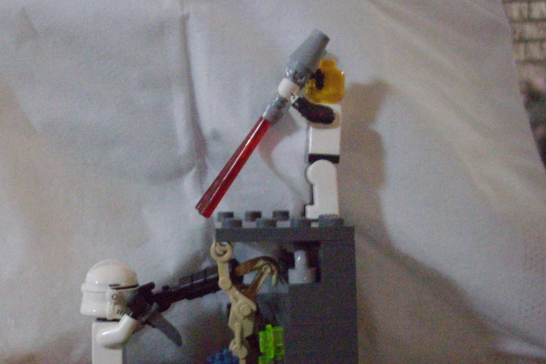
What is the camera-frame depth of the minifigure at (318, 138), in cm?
18.3
